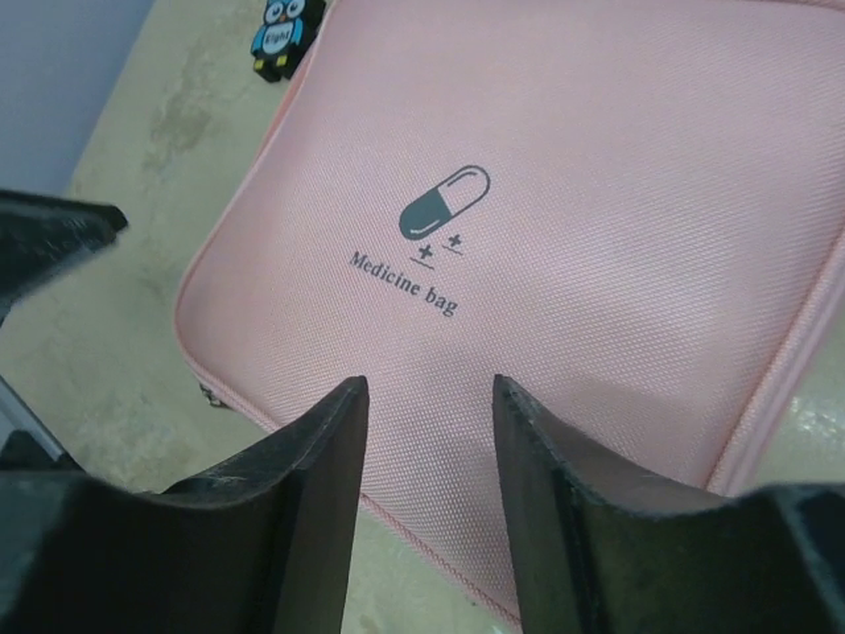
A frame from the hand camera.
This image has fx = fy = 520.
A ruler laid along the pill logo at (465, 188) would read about 4 cm.
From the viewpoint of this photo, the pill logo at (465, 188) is 20 cm away.
